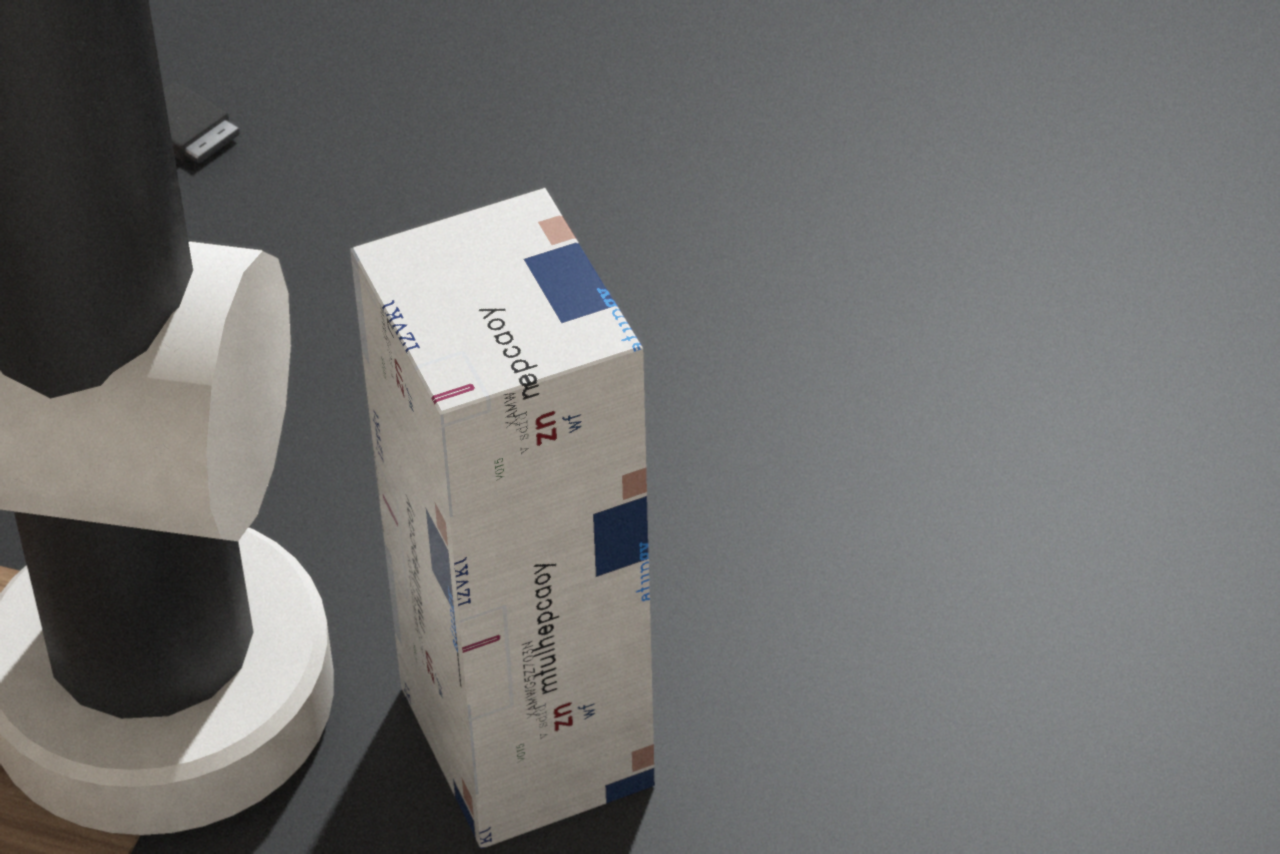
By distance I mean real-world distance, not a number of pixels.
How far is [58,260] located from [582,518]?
180 millimetres

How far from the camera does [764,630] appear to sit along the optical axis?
3.864 ft

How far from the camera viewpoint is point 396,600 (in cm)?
111.8

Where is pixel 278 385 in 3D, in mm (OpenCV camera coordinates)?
(-116, -13, 1064)

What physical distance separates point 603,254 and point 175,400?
349 millimetres

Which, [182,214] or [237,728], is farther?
[237,728]

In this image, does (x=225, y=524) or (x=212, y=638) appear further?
(x=212, y=638)

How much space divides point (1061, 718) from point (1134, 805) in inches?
1.70

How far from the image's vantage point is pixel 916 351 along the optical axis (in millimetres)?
1270

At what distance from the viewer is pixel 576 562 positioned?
1.030 metres

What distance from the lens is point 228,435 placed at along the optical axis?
101.1 cm

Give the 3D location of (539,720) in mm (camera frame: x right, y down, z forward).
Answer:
(-33, 96, 1079)

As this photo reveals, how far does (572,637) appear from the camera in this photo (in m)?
1.055

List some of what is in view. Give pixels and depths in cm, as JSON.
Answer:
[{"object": "plug", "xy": [196, 124], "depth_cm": 135.1}]

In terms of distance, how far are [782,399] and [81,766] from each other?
31.1 cm

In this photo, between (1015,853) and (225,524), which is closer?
(225,524)

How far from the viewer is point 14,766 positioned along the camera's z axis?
111.9 cm

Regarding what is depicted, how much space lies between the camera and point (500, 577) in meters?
1.020
